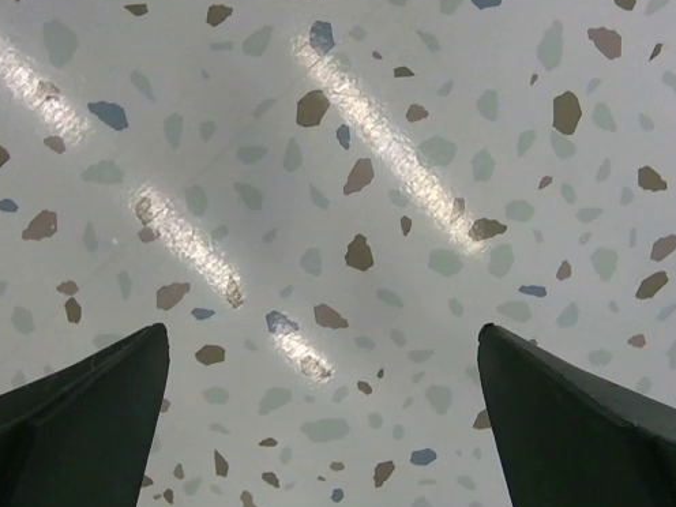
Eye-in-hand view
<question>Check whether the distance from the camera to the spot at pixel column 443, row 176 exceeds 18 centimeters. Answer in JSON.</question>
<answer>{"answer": true}</answer>
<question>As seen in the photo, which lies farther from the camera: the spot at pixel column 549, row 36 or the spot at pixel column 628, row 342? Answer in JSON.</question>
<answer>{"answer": "spot at pixel column 628, row 342"}</answer>
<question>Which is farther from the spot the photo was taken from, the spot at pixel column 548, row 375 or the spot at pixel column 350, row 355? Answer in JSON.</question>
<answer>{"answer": "spot at pixel column 350, row 355"}</answer>
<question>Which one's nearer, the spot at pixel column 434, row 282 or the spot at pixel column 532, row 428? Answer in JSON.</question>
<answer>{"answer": "spot at pixel column 532, row 428"}</answer>
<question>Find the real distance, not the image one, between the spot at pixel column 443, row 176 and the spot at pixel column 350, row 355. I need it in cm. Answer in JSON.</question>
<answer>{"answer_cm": 10.9}</answer>
